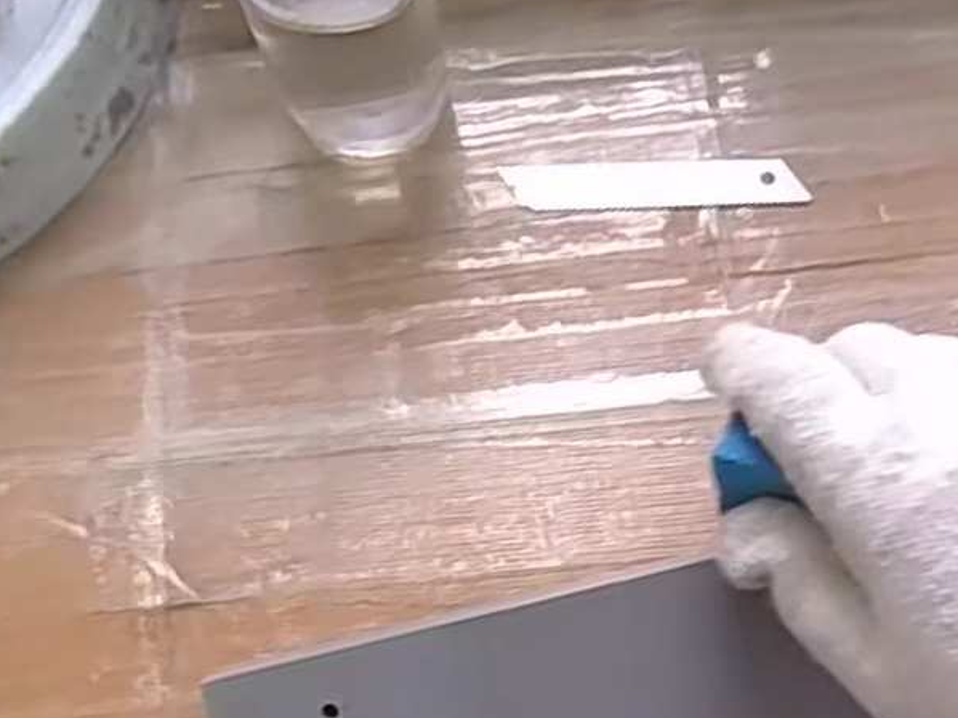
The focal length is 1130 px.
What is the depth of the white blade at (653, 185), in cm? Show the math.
Endpoints: (508, 191), (800, 181)
True size ≈ 9.9 cm
Size in pixels = √((800 - 508)² + (191 - 181)²) = 292 px
Depth = focal length · true size / size in pixels = 1130 · 9.9 / 292 = 38.3 cm
